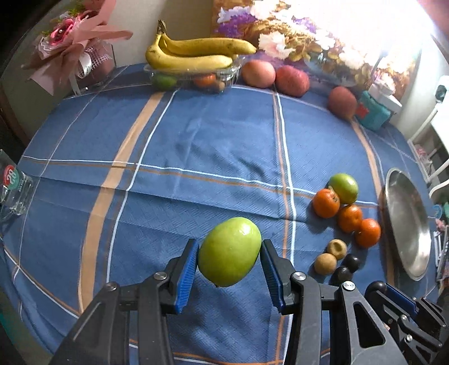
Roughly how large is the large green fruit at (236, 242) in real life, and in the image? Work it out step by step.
Actual size ≈ 4.9 cm
Endpoints: (207, 279), (253, 222)
Size in the image = √((253 − 207)² + (279 − 222)²) = 73 px
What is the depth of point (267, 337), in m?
0.13
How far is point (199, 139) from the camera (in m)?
0.23
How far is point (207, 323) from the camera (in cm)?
13.4
